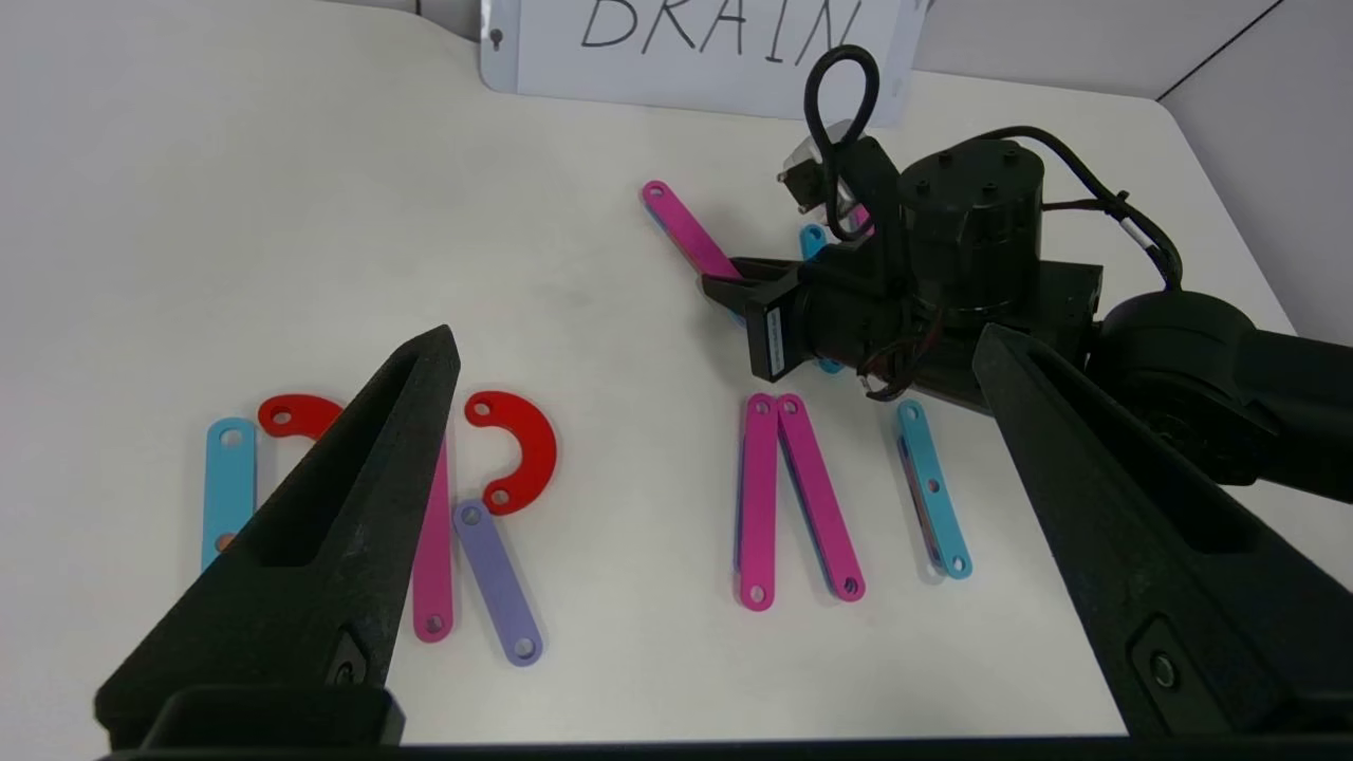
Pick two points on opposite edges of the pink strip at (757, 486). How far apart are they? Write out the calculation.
Physical size ≈ 12.8 cm
Edges: (755, 610), (760, 393)
Size in the image = √((760 - 755)² + (610 - 393)²) = 217 px
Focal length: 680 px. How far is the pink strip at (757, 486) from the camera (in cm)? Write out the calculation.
Depth = focal length × physical size / size in the image = 680 × 12.8 / 217 = 40.1 cm
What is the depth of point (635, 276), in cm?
44.5
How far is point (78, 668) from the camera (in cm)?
28.1
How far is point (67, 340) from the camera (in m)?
0.33
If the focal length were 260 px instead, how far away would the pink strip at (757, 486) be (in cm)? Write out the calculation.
Depth = focal length × physical size / size in the image = 260 × 12.8 / 217 = 15.3 cm
